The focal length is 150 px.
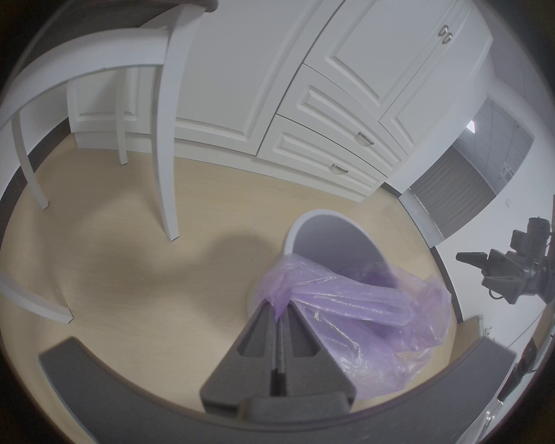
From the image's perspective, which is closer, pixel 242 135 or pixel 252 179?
pixel 242 135

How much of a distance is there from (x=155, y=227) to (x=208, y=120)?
0.363 m

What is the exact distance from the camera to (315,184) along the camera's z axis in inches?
29.89

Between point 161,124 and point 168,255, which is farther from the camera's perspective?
point 168,255

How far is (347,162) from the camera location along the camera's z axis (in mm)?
649

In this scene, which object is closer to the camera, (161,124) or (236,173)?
(161,124)

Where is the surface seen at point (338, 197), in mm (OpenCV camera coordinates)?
(374, -156, 869)

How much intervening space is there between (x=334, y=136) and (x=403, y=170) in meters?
1.764

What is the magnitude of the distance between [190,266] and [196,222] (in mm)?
128

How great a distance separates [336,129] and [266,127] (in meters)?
0.272

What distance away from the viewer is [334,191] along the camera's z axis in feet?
2.700

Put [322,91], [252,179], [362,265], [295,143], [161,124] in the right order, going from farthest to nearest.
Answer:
[252,179], [295,143], [322,91], [362,265], [161,124]

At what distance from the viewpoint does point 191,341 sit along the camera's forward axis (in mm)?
221

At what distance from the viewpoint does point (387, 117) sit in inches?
18.13

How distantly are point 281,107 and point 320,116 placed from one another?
14.4 centimetres

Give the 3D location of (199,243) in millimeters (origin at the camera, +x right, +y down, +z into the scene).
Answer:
(-199, 53, 355)

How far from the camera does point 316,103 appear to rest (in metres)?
0.410

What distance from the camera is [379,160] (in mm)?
659

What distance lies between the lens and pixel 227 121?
1.384ft

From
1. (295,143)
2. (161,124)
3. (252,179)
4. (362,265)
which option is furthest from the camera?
(252,179)

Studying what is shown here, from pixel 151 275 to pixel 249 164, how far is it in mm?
518

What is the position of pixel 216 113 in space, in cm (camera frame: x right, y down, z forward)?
(-19.2, -34.8, 39.1)

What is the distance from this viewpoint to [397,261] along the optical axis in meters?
0.776
